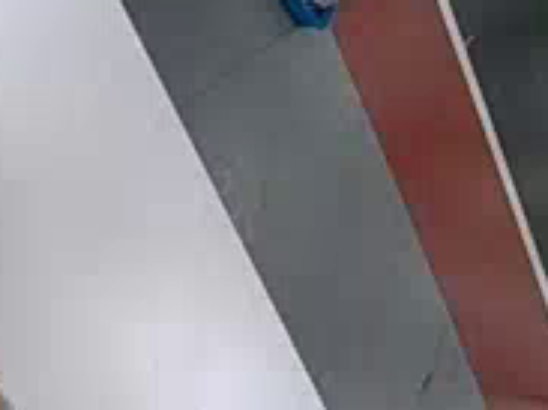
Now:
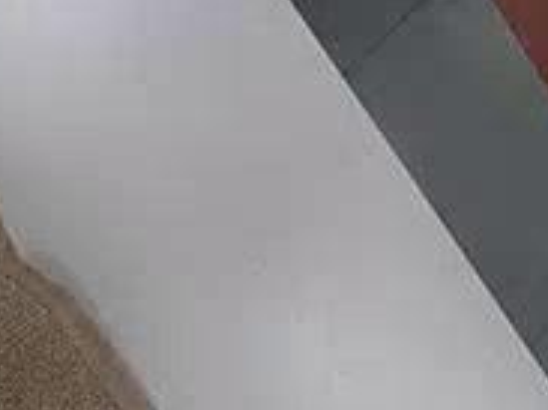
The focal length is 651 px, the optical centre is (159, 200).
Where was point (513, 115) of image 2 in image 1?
[341, 151]
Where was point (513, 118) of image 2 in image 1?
[341, 154]
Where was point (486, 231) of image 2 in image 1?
[305, 251]
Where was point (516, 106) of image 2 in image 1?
[345, 144]
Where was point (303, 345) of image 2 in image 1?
[98, 297]
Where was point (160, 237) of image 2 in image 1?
out of view
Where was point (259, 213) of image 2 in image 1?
[76, 191]
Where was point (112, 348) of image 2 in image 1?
out of view
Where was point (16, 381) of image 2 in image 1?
out of view
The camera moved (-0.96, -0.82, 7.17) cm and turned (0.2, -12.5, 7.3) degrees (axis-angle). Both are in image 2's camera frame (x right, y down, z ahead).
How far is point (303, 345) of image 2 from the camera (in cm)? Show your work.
Same point in image 1: (98, 297)
Lens distortion: small
Without the rotation = (98, 297) rotated by (-0.2, 12.5, -7.3) degrees = (253, 298)
Disparity in x = 253 - 303 = -50 px
Pixels from centre = 253 - 159 = 94 px
Depth = (focal length * move right - pixels from centre * move ahead) / disparity = (651 * (-0.96) - 94 * 7.17) / (-50) = (-624.96 - 673.98) / (-50) = -1298.94 / (-50) = 26.0 cm
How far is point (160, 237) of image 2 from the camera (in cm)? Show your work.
Same point in image 1: out of view, so can't triangulate
Estimated depth: about 23.5 cm
